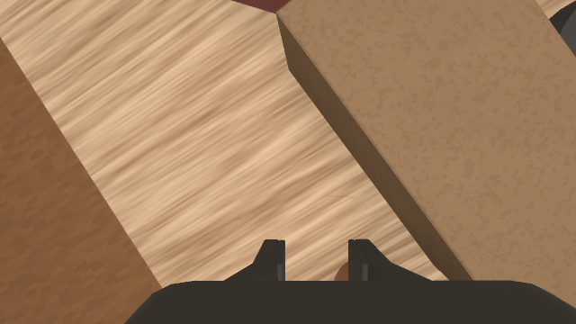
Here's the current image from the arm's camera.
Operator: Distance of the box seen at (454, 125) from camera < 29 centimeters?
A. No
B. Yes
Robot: B
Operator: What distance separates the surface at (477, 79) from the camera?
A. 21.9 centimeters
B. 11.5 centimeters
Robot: B
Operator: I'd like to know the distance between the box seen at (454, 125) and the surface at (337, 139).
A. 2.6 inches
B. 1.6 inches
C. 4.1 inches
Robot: C
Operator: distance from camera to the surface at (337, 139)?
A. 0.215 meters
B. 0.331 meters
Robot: A
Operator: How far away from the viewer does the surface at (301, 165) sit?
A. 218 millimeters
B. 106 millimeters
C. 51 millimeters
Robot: A
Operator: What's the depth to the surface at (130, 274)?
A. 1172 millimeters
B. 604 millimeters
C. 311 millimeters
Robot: A
